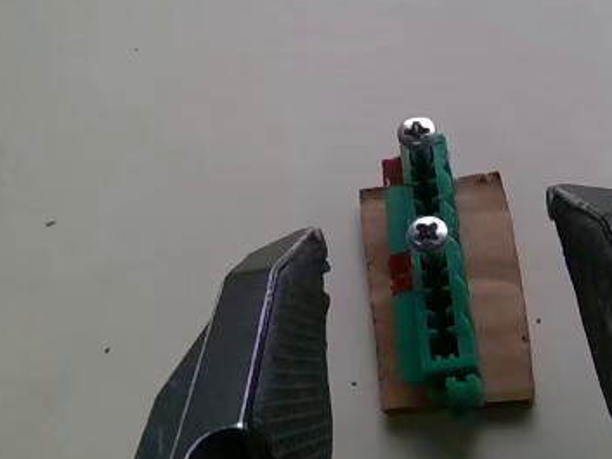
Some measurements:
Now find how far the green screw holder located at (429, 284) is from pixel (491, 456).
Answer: About 3.1cm.
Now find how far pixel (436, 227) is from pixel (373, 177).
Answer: About 3.5cm.
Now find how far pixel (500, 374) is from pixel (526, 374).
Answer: About 0.4cm.
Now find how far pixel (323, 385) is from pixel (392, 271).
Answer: About 3.9cm.
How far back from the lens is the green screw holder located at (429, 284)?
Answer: About 11.4cm.
